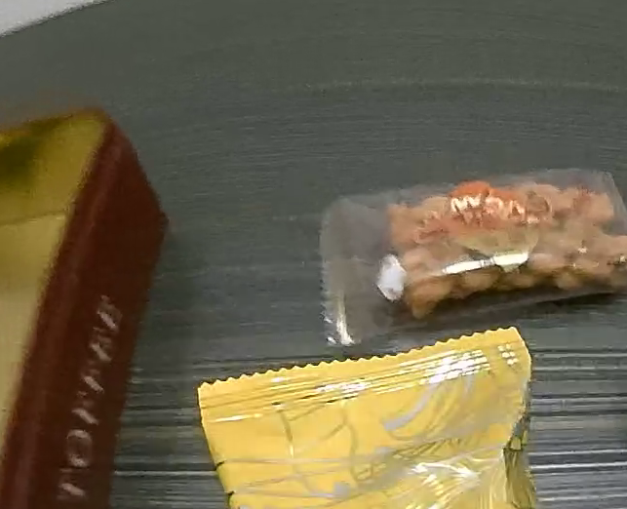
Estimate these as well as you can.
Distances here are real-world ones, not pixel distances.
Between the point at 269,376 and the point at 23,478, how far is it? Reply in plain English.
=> I get 63 mm.
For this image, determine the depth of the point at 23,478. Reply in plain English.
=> It's 119 mm away.
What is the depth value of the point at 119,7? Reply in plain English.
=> 366 mm.
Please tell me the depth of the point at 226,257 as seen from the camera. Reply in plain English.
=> It's roughly 204 mm from the lens.
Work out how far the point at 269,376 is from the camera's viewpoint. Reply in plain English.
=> The depth is 115 mm.
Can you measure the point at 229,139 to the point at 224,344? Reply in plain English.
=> I'd say 98 mm.
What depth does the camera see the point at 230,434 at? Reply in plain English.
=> About 109 mm.
